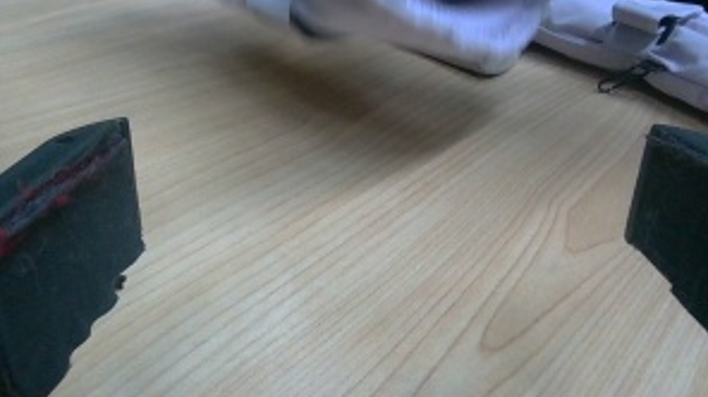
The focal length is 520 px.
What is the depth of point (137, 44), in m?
0.327
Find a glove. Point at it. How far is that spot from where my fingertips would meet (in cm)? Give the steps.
Where the fingertips would meet: at (379, 159), depth ≈ 11.4 cm
Glove: at (706, 56), depth ≈ 27.6 cm
Ahead = object depth - fingertip depth = 27.6 - 11.4 = 16.2 cm
Right of the fingertips ≈ 18.9 cm
Down from the fingertips ≈ -4.4 cm
Distance = sqrt(ahead^2 + right^2 + down^2) = sqrt(16.2^2 + 18.9^2 + (-4.4)^2) = 25.3 cm
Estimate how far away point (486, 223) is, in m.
0.198
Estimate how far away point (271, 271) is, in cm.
17.2
